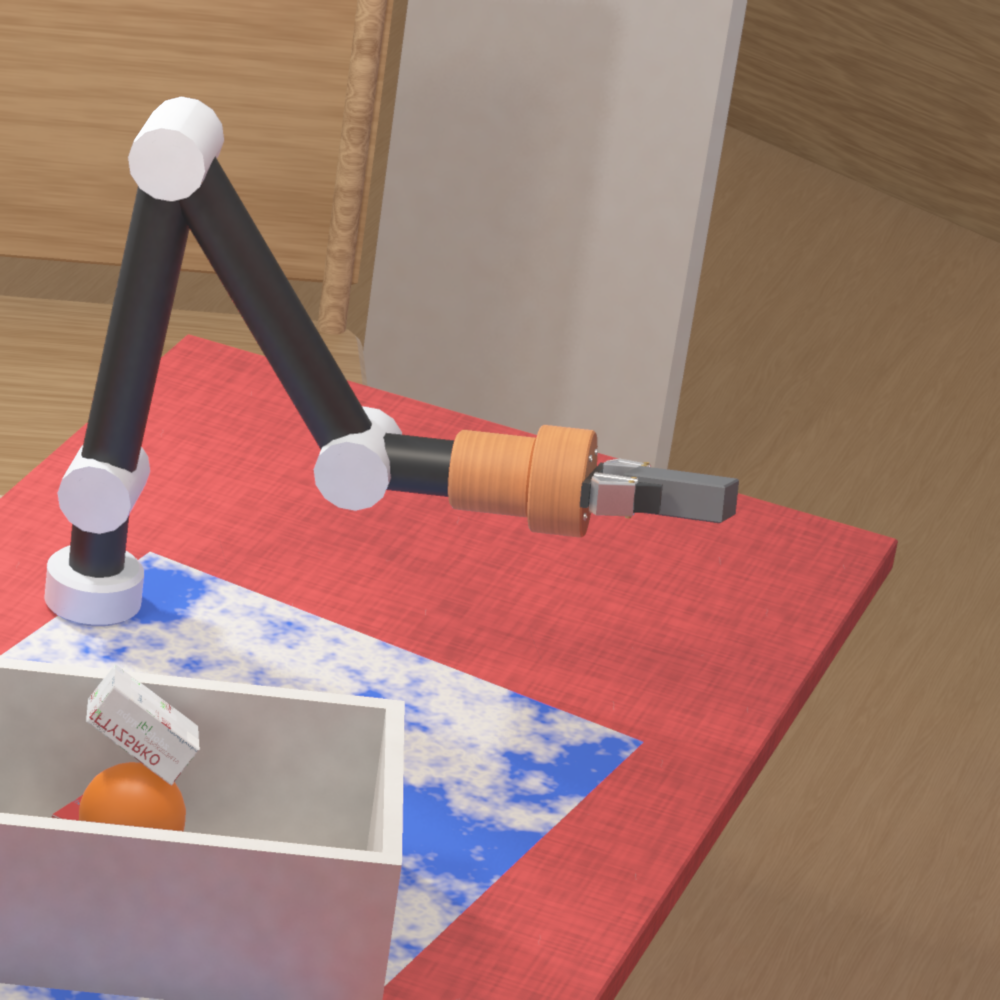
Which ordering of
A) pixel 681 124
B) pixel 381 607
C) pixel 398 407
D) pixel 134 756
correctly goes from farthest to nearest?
pixel 681 124 → pixel 398 407 → pixel 381 607 → pixel 134 756

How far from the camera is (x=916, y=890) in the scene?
405.0 centimetres

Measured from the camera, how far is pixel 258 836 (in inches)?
107.47

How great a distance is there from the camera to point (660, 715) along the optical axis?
2960mm

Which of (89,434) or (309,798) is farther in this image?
(89,434)

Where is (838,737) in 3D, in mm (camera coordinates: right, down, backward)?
(362, 254, -4297)

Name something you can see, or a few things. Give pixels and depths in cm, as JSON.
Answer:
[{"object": "box", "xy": [143, 724], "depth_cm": 257.6}]

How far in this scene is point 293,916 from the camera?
2.54m

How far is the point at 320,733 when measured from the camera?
2.69 metres

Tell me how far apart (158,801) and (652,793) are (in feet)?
1.41

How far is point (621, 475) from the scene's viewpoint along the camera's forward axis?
290.2 cm

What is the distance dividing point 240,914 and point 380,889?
90 mm

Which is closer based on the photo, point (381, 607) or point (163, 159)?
point (163, 159)

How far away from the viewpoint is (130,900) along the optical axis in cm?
252.9

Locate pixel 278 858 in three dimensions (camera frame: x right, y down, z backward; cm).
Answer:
(-13.9, 22.4, -251.5)

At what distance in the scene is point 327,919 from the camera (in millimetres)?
2537

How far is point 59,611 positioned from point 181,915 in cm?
48.2

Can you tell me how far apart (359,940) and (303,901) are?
1.80 inches
